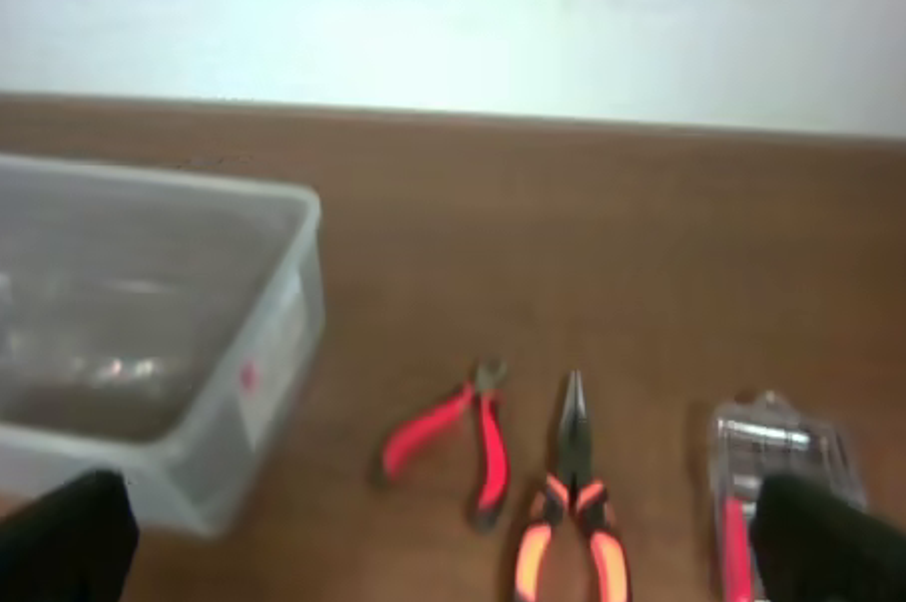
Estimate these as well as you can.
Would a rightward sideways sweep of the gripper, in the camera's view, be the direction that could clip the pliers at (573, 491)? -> yes
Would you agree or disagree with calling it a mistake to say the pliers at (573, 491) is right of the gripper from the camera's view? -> disagree
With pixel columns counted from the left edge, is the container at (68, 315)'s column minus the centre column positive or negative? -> negative
